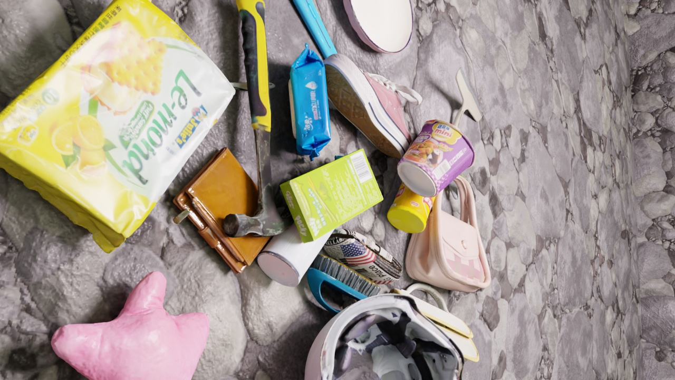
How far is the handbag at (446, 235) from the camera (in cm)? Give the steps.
Opposite edges: (458, 175), (458, 291)
Real size parallel to the image plane ≈ 23.0 cm
Apparent size = 291 - 175 = 116 px
Focal length ≈ 480 px
Distance from the camera = focal length × real size / apparent size = 480 × 23.0 / 116 = 95.2 cm
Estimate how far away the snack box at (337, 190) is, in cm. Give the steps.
Opposite edges: (291, 215), (375, 178)
Real size parallel to the image plane ≈ 12.8 cm
Apparent size = √((375 - 291)² + (215 - 178)²) = 92 px
Distance from the camera = focal length × real size / apparent size = 480 × 12.8 / 92 = 66.8 cm
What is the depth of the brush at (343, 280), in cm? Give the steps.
Opposite edges: (316, 256), (377, 293)
Real size parallel to the image plane ≈ 11.0 cm
Apparent size = √((377 - 316)² + (293 - 256)²) = 71 px
Distance from the camera = focal length × real size / apparent size = 480 × 11.0 / 71 = 74.4 cm
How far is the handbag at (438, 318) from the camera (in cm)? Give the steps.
Opposite edges: (396, 288), (478, 361)
Real size parallel to the image plane ≈ 19.4 cm
Apparent size = √((478 - 396)² + (361 - 288)²) = 110 px
Distance from the camera = focal length × real size / apparent size = 480 × 19.4 / 110 = 84.7 cm
